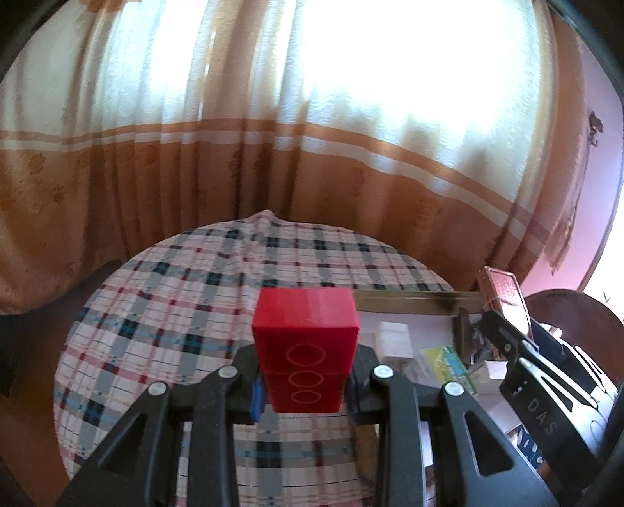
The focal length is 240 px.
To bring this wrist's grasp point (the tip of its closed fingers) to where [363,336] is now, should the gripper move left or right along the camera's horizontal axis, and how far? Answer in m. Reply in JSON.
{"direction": "right", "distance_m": 0.066}

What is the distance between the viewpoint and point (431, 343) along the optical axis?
25.4cm

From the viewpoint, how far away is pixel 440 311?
0.957 ft

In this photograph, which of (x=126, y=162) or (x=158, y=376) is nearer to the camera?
(x=158, y=376)

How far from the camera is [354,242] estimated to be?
1.423 feet

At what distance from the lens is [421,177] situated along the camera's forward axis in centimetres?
46.0

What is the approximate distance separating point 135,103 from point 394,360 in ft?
3.379

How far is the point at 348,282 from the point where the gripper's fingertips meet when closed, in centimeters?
22.8

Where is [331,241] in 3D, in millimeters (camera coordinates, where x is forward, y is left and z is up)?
(423, -47, 45)

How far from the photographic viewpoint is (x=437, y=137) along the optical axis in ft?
1.290

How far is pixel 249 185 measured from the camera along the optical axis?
58.9 cm

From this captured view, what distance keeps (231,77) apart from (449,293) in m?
0.616

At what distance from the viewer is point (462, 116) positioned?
33.6cm

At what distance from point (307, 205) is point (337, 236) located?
15.2cm

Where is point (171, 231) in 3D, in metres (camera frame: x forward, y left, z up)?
(0.748, 0.475, 0.128)

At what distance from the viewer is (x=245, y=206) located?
0.626m

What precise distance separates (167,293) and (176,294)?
12mm

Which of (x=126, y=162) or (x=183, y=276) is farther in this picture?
(x=126, y=162)

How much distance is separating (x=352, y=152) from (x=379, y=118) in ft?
0.346

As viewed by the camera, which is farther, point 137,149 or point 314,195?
point 137,149

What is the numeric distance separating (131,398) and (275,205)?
0.526 meters

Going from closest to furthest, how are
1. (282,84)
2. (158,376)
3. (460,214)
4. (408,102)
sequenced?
1. (158,376)
2. (408,102)
3. (282,84)
4. (460,214)

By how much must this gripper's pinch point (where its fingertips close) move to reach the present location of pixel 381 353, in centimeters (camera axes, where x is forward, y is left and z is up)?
(9.4, -7.8, -5.4)

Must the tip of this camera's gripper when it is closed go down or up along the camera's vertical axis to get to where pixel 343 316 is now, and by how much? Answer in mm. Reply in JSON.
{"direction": "up", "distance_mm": 20}

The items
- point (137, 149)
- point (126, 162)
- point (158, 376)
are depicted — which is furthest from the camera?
point (126, 162)

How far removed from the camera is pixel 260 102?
1.520ft

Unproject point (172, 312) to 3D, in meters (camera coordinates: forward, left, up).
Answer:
(0.245, 0.155, -0.053)
